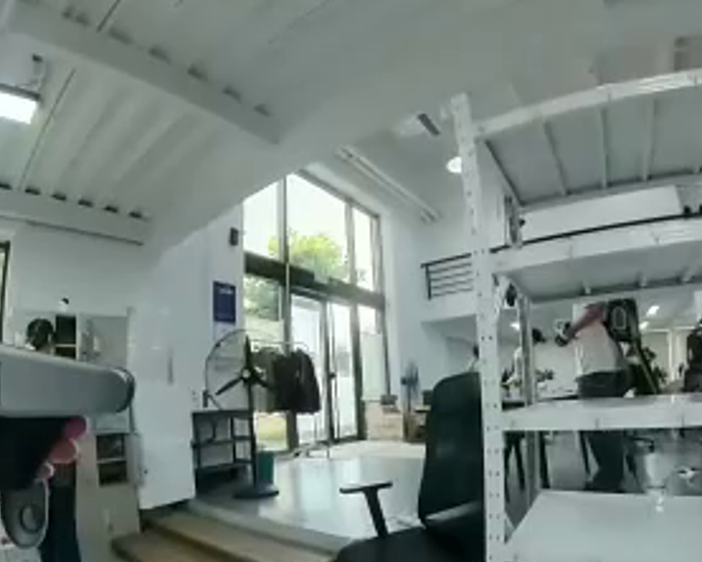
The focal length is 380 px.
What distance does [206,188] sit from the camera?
2.929m

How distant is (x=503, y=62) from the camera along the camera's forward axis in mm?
1723

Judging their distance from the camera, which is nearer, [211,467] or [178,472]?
[178,472]

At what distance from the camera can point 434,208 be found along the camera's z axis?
7.206 m

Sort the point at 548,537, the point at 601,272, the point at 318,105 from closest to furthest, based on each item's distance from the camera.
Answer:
the point at 548,537, the point at 601,272, the point at 318,105

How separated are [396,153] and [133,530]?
616.3cm

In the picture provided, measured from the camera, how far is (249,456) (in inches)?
143.65

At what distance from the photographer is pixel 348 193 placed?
6.457 m

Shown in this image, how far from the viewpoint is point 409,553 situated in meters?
1.131

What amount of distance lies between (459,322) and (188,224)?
5.132 m

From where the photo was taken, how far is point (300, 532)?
1917mm

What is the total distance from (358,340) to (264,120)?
4.061 m

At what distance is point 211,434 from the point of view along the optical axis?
11.039 feet

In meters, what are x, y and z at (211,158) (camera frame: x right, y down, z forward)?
(-1.002, -0.919, 2.796)

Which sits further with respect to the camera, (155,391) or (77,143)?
(155,391)

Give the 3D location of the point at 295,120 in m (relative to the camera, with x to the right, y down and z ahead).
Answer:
(-0.346, -1.010, 2.423)

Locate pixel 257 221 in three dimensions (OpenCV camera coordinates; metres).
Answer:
(-1.182, -0.776, 4.955)

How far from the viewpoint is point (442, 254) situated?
282.41 inches

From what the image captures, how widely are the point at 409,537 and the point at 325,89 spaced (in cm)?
239.1

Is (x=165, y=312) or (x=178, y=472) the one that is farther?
(x=165, y=312)

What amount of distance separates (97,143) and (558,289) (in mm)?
2849

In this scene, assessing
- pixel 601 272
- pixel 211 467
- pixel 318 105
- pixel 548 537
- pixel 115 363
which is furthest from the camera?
pixel 211 467

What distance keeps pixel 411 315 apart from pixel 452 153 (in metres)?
2.825
